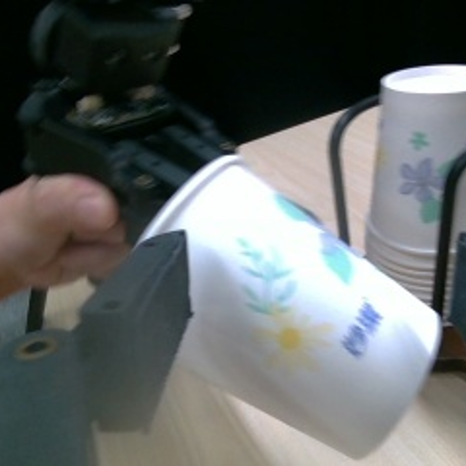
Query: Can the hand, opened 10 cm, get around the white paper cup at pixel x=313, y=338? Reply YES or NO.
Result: YES
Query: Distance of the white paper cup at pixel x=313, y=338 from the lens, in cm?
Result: 11.3 cm
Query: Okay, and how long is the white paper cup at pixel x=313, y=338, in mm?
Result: 86 mm
